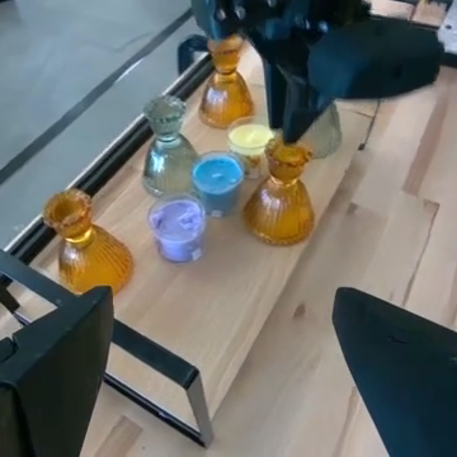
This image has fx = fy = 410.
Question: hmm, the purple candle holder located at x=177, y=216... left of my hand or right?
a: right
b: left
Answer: b

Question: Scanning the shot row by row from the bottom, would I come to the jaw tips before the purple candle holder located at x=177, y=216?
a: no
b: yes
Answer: b

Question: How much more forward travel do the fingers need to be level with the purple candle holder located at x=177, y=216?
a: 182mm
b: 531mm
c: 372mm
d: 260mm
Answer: d

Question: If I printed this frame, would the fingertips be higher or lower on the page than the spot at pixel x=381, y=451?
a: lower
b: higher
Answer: b

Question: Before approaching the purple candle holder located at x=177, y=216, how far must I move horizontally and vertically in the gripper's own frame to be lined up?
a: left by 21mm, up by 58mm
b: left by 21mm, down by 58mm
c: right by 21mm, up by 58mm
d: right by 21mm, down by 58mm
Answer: b

